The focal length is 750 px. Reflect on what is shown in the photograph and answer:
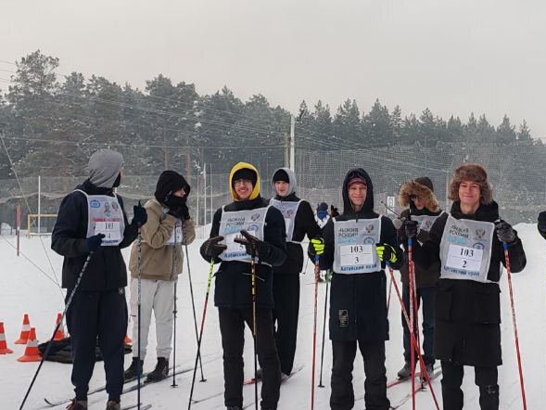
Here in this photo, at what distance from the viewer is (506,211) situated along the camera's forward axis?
101 feet

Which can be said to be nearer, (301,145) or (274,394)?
(274,394)

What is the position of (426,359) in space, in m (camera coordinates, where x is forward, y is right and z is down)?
(6.54, 1.35, 1.35)

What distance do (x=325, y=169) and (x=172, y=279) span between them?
24.2 metres

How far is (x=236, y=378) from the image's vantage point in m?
4.99

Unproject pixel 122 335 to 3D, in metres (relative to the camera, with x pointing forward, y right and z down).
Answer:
(5.08, -0.97, 0.85)

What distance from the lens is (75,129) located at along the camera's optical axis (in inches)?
1663

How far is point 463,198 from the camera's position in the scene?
14.1 ft

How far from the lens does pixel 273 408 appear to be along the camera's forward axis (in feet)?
16.0

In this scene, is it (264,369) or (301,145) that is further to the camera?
(301,145)

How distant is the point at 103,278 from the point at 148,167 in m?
37.4

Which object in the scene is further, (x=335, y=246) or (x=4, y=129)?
(x=4, y=129)

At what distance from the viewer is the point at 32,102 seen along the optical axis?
43.3 m

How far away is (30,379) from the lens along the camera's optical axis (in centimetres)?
650

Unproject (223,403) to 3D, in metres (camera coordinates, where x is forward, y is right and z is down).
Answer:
(5.55, -0.34, 1.43)

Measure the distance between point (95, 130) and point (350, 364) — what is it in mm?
39620

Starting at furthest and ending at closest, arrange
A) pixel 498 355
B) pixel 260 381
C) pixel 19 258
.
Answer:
1. pixel 19 258
2. pixel 260 381
3. pixel 498 355

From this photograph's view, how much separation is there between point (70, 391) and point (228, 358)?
176 centimetres

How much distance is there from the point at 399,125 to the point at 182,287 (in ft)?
141

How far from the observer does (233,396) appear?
16.3 feet

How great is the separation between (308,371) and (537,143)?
99.6 ft

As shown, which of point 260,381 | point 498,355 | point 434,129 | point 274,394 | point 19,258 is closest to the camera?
point 498,355

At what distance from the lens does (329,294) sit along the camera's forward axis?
4.79 metres
